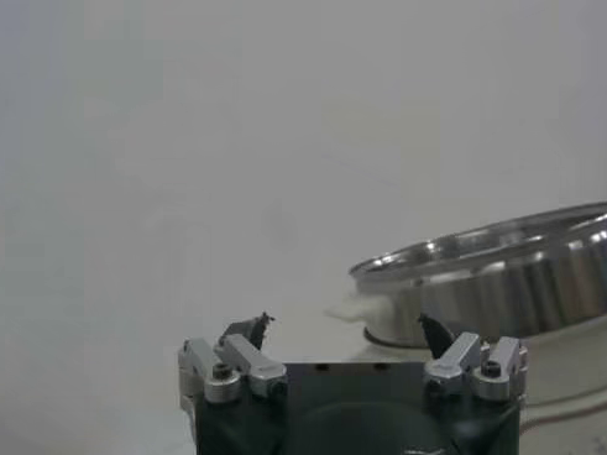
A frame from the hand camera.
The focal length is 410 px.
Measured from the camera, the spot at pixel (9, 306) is 65 cm away.
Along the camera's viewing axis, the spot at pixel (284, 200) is 74 cm out.
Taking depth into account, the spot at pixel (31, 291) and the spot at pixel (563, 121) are 111 cm apart.
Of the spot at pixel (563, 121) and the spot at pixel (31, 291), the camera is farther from the spot at pixel (563, 121).
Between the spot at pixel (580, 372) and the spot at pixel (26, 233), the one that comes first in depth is the spot at pixel (580, 372).
